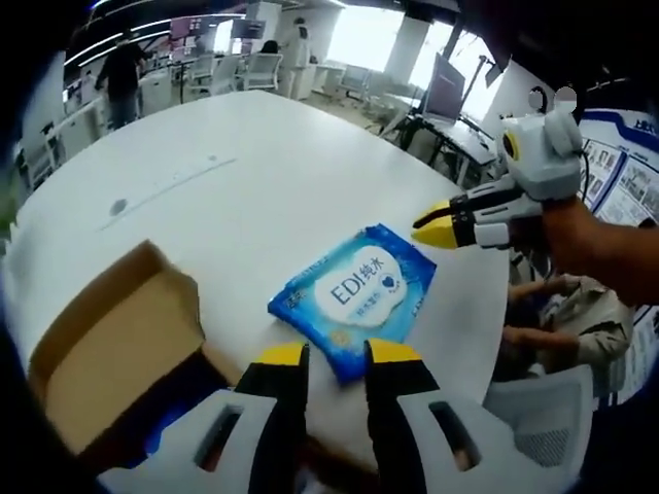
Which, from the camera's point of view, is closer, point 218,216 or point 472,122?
point 218,216

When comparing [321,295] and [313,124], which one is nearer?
[321,295]

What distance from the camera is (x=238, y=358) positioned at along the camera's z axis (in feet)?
0.555

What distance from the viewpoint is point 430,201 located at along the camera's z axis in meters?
0.439

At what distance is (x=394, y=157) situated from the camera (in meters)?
0.541

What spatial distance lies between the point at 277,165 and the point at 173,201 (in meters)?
0.203

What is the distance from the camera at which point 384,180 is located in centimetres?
43.8

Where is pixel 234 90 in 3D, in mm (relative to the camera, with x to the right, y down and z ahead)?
(-1188, -1780, 1809)

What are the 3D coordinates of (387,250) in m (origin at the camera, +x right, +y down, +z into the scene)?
(0.060, 0.006, 0.259)

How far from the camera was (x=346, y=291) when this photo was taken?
0.204m

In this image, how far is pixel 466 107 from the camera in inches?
112.67

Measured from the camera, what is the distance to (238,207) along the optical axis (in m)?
0.289

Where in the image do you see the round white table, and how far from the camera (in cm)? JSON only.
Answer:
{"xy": [257, 154], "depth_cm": 39.2}

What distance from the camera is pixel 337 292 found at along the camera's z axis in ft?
0.659

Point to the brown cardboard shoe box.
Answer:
(113,350)

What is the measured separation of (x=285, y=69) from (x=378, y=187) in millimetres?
3340

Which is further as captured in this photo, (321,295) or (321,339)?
(321,295)

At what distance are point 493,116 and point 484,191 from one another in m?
4.289

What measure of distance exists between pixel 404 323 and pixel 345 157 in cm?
38.1
